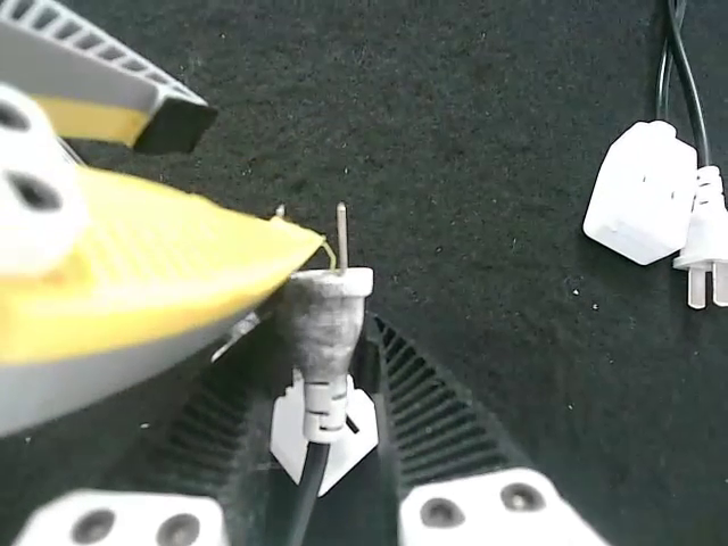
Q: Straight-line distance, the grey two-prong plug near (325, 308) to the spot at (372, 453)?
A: 7.3cm
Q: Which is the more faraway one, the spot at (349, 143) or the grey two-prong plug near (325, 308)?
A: the spot at (349, 143)
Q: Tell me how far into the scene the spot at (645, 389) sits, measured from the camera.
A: 18.6cm
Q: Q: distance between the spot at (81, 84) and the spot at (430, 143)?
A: 13.5cm
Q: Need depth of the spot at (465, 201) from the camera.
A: 19.4cm
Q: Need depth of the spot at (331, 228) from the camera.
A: 18.1cm
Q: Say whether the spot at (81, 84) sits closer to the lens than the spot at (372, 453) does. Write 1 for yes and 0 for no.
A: 1
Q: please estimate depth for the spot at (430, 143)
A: 19.8cm
